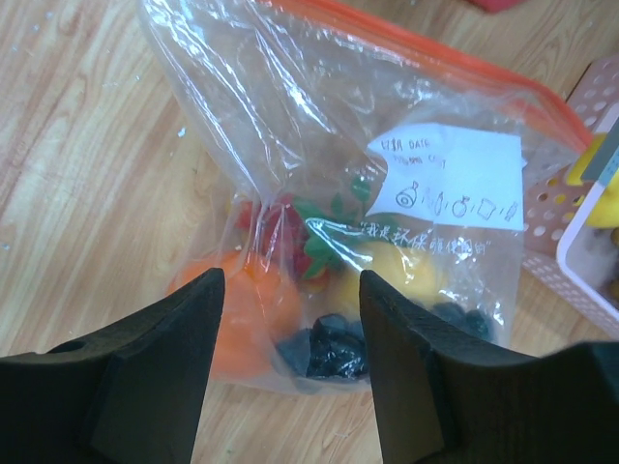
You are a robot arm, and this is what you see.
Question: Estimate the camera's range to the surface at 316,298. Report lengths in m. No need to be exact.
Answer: about 0.22 meters

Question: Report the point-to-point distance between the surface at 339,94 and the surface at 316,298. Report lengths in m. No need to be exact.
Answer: about 0.11 meters

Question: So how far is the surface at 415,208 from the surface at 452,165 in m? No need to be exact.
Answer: about 0.04 meters

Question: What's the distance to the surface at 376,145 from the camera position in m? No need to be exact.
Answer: about 0.18 meters

